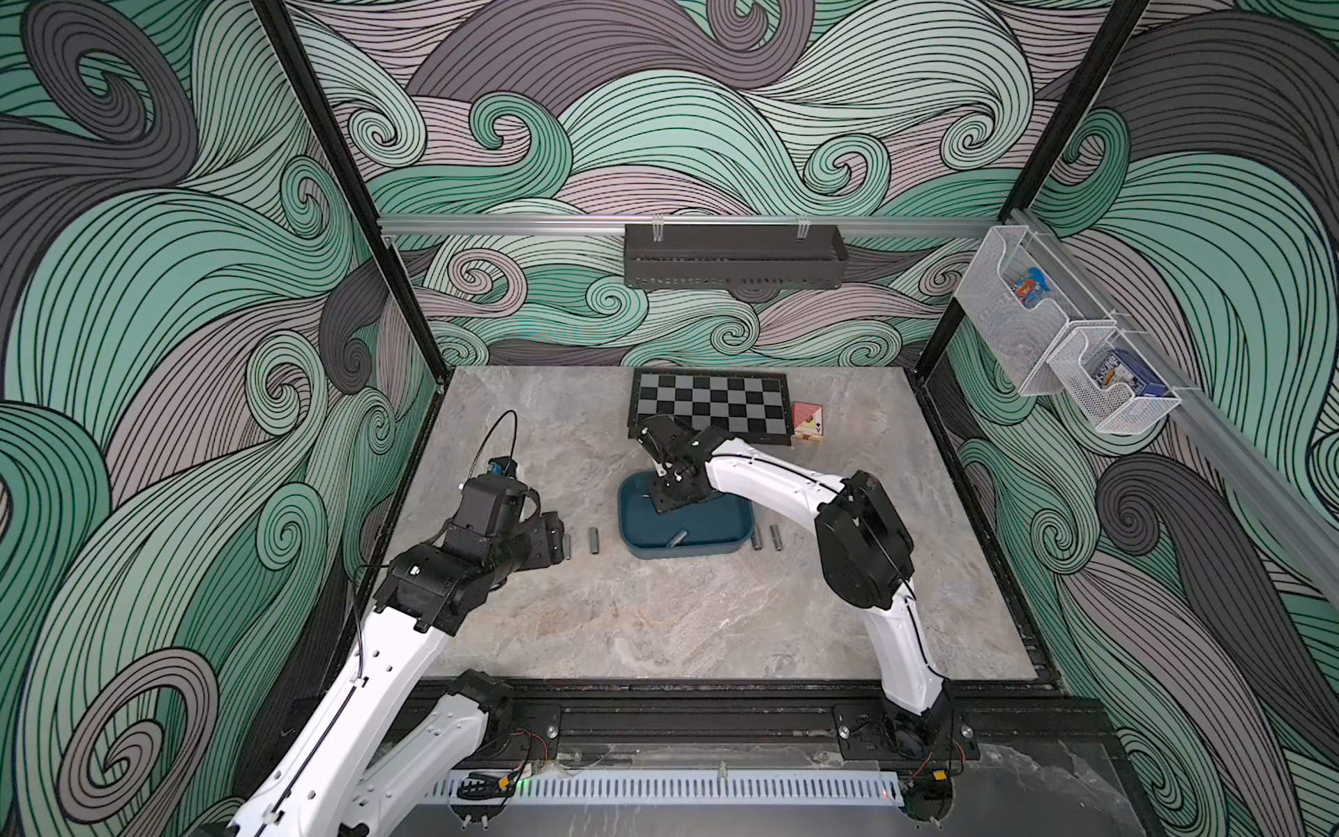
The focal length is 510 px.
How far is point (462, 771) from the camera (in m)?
0.723
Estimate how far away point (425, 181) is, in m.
0.925
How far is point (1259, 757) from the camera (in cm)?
57.6
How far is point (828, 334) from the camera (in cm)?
119.9
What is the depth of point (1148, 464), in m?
0.704
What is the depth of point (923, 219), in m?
0.968
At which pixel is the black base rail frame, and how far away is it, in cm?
(1011, 720), 77.0 cm
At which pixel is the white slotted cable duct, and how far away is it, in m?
(803, 785), 0.712 m
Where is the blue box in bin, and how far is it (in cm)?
(1133, 372), 65.6 cm
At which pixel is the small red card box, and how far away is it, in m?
(807, 418), 1.119 m
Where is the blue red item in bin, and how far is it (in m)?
(1034, 284), 0.843 m
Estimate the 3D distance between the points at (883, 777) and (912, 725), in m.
0.132
